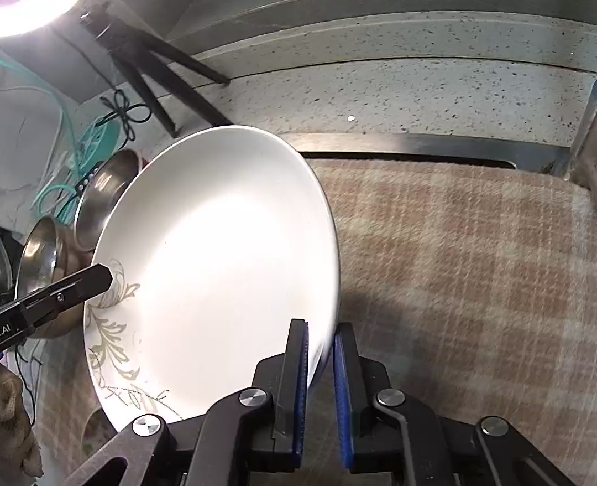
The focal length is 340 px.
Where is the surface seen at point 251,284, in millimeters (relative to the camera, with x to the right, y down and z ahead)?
(-23, 20, 167)

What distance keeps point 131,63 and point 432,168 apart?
0.290 meters

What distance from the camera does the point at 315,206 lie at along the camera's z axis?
0.468 ft

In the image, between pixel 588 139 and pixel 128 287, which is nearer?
pixel 588 139

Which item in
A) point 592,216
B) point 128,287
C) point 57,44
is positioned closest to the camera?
point 592,216

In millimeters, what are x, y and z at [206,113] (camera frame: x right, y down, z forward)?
(-97, -134, 328)

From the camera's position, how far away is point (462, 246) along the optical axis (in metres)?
0.187

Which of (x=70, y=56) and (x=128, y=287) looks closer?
(x=128, y=287)

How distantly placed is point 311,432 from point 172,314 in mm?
112

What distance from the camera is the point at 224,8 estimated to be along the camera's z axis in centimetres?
32.4

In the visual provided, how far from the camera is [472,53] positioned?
0.814 feet

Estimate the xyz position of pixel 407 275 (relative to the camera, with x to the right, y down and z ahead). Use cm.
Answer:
(6.6, 2.0, 19.8)

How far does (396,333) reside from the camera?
18.9 centimetres

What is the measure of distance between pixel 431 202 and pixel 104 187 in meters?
0.319

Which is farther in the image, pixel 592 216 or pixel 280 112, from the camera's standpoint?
pixel 280 112

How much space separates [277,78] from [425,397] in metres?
0.348

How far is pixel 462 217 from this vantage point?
7.57 inches

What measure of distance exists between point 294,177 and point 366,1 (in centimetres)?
21.8

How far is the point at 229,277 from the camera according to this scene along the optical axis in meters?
0.176

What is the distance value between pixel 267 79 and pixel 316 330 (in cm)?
33.2

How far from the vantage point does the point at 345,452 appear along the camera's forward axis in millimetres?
69

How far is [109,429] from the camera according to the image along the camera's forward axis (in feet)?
0.776

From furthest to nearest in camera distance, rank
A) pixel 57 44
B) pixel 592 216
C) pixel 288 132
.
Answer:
pixel 57 44 → pixel 288 132 → pixel 592 216
